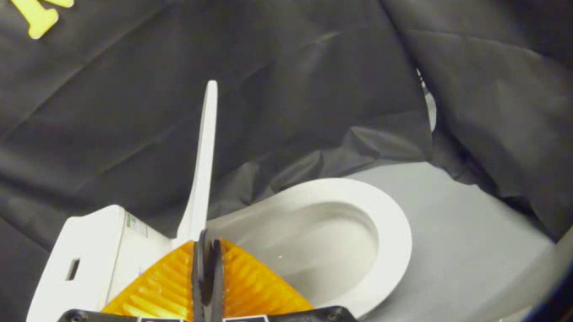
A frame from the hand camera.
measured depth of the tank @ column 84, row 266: 34.8 cm.
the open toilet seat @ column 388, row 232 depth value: 44.0 cm.
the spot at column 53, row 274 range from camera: 33.3 cm.
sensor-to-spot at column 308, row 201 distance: 54.0 cm.
